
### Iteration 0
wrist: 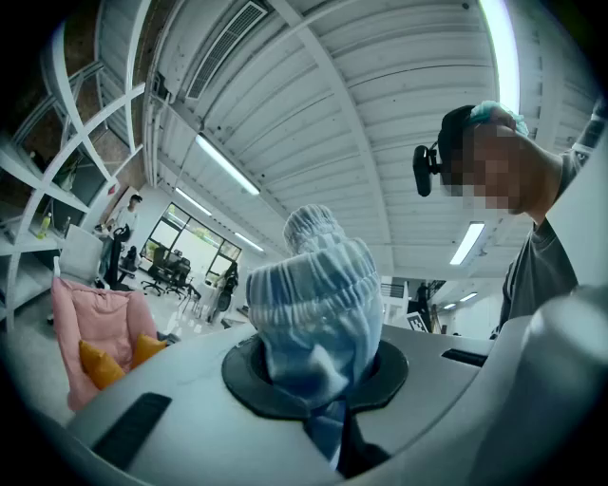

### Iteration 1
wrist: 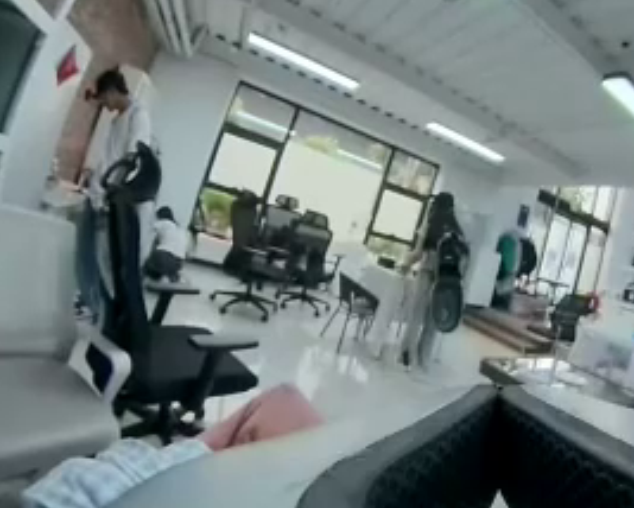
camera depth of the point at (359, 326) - 13 feet
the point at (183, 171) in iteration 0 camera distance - 9 feet
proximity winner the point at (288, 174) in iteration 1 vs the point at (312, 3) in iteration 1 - the point at (312, 3) in iteration 1
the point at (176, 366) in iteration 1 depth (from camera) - 5 feet
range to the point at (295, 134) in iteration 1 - 19 feet
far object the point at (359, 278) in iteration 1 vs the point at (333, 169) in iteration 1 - the point at (333, 169) in iteration 1
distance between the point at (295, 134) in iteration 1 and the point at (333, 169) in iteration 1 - 3 feet
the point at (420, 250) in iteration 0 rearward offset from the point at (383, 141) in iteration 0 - 5 feet
